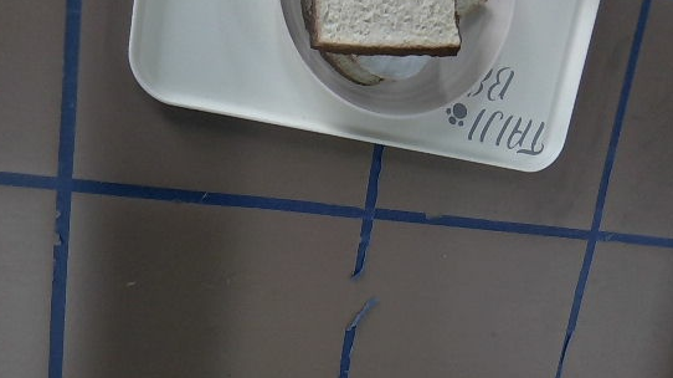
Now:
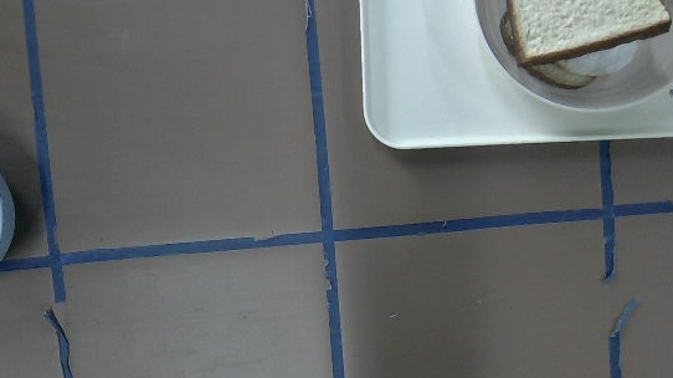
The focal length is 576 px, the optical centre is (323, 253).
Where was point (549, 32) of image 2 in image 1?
[347, 22]
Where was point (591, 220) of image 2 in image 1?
[352, 218]
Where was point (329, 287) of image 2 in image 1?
[58, 243]
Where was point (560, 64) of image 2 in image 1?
[352, 57]
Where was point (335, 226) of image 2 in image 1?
[75, 174]
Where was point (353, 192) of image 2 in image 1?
[104, 139]
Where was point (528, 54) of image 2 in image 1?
[321, 38]
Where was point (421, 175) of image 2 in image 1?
[187, 138]
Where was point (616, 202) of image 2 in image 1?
[378, 205]
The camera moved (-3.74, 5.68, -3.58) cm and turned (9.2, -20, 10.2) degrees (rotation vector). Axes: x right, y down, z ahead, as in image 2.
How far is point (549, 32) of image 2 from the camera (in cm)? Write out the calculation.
Match in image 1: (347, 22)
Lens distortion: small
With the camera's turn undone = (347, 22) rotated by (-9.2, 20, -10.2) degrees = (517, 94)
Disparity in y = 94 − 32 = 62 px
Pixels from centre = 94 − 253 = -159 px
Depth = (focal length × move down − pixels from centre × move ahead) ÷ disparity = (576 × 5.68 − (-159) × (-3.58)) ÷ 62 = (3271.68 − 569.22) ÷ 62 = 2702.46 ÷ 62 = 43.6 cm
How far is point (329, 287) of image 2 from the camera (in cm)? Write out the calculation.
Match in image 1: (58, 243)
Lens distortion: small
With the camera's turn undone = (58, 243) rotated by (-9.2, 20, -10.2) degrees = (283, 360)
Disparity in y = 360 − 287 = 73 px
Pixels from centre = 360 − 253 = 107 px
Depth = (focal length × move down − pixels from centre × move ahead) ÷ disparity = (576 × 5.68 − 107 × (-3.58)) ÷ 73 = (3271.68 − (-383.06)) ÷ 73 = 3654.74 ÷ 73 = 50.1 cm
